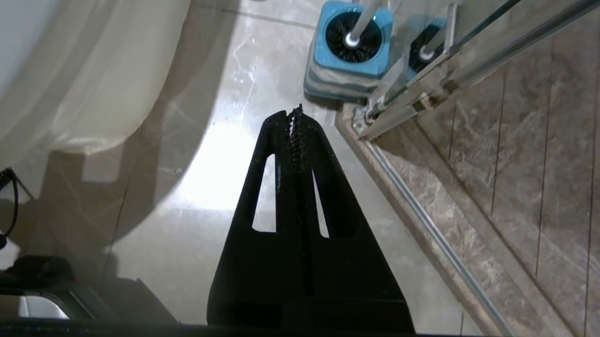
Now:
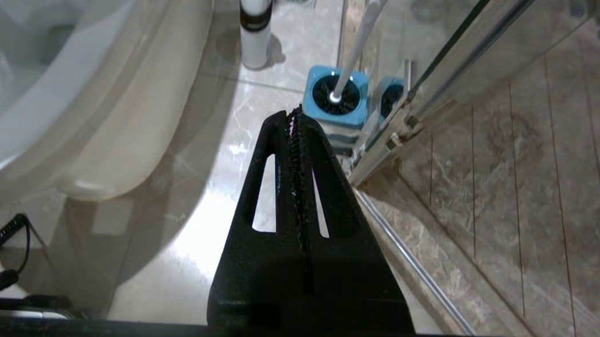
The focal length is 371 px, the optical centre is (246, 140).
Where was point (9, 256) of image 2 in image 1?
[0, 211]
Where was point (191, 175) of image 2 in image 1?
[187, 124]
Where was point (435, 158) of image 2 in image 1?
[460, 106]
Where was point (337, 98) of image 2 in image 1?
[355, 41]
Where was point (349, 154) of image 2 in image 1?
[363, 103]
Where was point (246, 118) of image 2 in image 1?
[248, 57]
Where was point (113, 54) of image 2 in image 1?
[70, 2]
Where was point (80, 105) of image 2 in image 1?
[32, 73]
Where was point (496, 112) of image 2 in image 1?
[534, 51]
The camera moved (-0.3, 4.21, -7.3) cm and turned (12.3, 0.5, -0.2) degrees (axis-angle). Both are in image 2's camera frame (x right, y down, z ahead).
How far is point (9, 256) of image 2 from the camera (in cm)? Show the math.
Match in image 1: (0, 211)
Lens distortion: small
Corrected for the turn = (0, 211) rotated by (-12.3, -0.5, 0.2) degrees = (-22, 298)
Disparity in y = 298 - 256 = 42 px
Pixels from centre = 298 - 140 = 158 px
Depth = (focal length × move down - pixels from centre × move ahead) / disparity = (371 × 4.21 - 158 × (-7.3)) / 42 = (1561.91 - (-1153.4)) / 42 = 2715.31 / 42 = 64.7 cm
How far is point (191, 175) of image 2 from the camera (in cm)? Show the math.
Match in image 1: (187, 124)
Lens distortion: small
Corrected for the turn = (187, 124) rotated by (-12.3, -0.5, 0.2) degrees = (183, 204)
Disparity in y = 204 - 175 = 29 px
Pixels from centre = 204 - 140 = 64 px
Depth = (focal length × move down - pixels from centre × move ahead) / disparity = (371 × 4.21 - 64 × (-7.3)) / 29 = (1561.91 - (-467.2)) / 29 = 2029.11 / 29 = 70.0 cm
